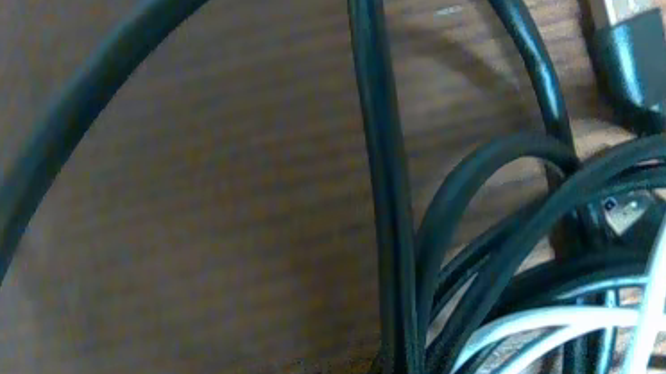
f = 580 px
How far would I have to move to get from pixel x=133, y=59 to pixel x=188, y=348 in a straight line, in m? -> 0.054
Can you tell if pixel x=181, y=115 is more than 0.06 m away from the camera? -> yes
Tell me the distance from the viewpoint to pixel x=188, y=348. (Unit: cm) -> 11.2
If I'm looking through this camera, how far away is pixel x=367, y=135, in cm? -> 11.1
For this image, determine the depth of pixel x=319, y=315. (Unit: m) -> 0.114
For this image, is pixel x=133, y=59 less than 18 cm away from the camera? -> yes
